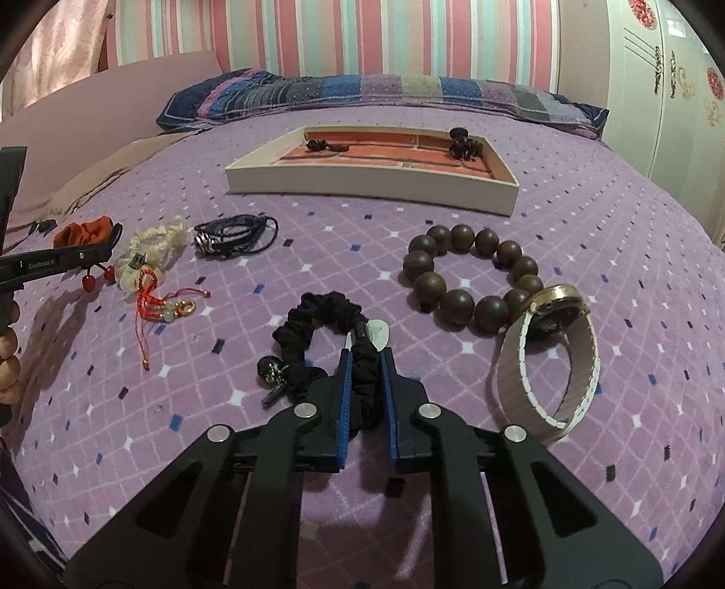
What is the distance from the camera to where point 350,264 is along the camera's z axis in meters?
0.191

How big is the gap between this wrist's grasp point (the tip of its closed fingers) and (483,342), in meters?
0.065

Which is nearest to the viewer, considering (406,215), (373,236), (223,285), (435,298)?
(435,298)

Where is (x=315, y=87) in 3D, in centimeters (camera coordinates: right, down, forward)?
(-19.9, -85.6, 95.7)

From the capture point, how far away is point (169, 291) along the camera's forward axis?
0.179 m

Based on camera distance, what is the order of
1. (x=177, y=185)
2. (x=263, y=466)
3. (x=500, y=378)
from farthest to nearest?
(x=177, y=185) > (x=500, y=378) > (x=263, y=466)

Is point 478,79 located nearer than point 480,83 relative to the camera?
No

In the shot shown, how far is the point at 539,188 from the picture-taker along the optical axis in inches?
12.18

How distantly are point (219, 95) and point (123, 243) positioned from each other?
1.329 m

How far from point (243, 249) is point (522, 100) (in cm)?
127.6

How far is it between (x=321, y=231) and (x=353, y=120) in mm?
571

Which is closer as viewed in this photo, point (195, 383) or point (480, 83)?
point (195, 383)

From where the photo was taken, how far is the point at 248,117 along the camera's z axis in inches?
39.80

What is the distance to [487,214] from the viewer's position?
0.250 metres

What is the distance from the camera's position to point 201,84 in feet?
3.596

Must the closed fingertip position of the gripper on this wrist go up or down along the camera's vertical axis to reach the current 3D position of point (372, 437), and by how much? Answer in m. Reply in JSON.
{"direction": "down", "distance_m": 0.026}

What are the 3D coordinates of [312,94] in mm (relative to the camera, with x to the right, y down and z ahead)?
(-205, -813, 955)

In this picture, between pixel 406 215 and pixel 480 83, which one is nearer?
pixel 406 215

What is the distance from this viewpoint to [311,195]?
0.286 m

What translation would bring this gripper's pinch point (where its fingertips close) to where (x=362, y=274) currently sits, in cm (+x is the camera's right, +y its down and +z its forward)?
(-0.1, -4.6, 5.4)

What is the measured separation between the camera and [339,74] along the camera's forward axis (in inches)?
54.07

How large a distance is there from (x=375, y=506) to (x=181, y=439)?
9.5 centimetres

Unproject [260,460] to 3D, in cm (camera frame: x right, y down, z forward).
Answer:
(-2.5, 4.2, 5.5)

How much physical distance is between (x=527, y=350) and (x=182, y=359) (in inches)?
7.62

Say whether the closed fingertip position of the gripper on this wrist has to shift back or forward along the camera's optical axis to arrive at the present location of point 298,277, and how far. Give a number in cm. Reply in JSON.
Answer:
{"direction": "forward", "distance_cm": 5.3}

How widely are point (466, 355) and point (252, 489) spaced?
4.60 inches

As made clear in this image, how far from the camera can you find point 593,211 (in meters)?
0.267
